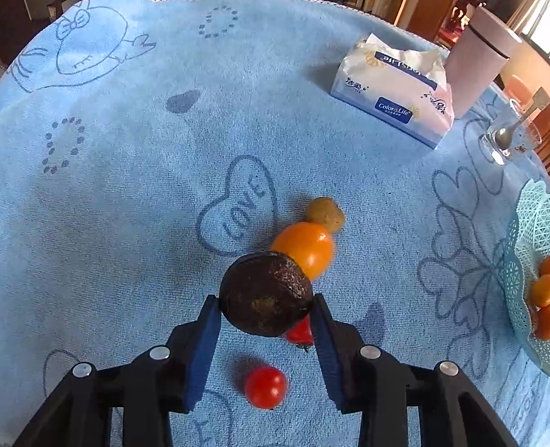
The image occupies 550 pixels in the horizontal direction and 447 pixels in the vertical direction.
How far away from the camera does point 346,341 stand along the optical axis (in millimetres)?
83

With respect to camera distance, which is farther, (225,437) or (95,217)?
(95,217)

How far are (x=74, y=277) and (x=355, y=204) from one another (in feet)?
0.736

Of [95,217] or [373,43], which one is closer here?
[95,217]

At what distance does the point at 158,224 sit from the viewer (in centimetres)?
18.1

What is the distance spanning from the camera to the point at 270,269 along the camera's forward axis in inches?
4.46

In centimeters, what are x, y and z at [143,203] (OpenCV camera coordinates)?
(-9.8, -1.5, 18.4)

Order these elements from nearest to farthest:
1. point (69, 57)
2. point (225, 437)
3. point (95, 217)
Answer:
point (225, 437) < point (95, 217) < point (69, 57)

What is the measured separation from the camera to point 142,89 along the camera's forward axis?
8.99 inches

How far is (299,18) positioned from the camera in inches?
11.58

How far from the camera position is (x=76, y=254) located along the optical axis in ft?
0.529

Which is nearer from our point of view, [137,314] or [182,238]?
[137,314]

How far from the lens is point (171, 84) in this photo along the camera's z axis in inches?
9.23

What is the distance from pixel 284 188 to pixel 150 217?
0.338 ft

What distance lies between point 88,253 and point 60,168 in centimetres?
9.0

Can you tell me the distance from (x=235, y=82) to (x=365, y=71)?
12.9cm

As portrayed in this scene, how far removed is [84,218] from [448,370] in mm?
236

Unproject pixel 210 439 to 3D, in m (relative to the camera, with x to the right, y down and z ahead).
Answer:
(-0.041, 0.140, 0.130)

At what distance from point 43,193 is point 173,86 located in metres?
0.162

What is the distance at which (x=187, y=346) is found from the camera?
79mm

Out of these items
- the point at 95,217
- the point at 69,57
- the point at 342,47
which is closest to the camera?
the point at 95,217

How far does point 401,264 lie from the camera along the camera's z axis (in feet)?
0.636

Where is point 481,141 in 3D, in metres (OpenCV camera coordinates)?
(0.282, -0.113, 0.275)
